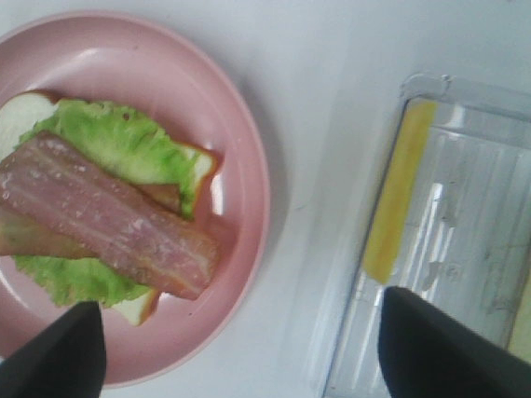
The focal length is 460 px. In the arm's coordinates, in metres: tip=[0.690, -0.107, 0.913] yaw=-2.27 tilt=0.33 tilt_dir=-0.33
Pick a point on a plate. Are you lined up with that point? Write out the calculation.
Plate: pixel (95, 55)
Where the gripper would land: (257, 250)
Error right in the picture ≈ -0.096 m
Error up in the picture ≈ 0.109 m
Picture right, in the arm's axes = (cos(yaw), sin(yaw)) = (cos(-2.27), sin(-2.27)) = (-0.644, -0.765)
Picture up, in the arm's axes = (-sin(yaw), cos(yaw)) = (0.765, -0.644)
Move = error right × picture right + error up × picture up = -0.096 × (-0.644, -0.765) + 0.109 × (0.765, -0.644) = (0.145, 0.003) m
New position = tip + move = (0.690, -0.107) + (0.145, 0.003) = (0.835, -0.104) m
Distance to move = √(0.145² + 0.003²) = 0.145 m
Lined up (within 0.02 m)? 0.145 ≥ 0.02, so no
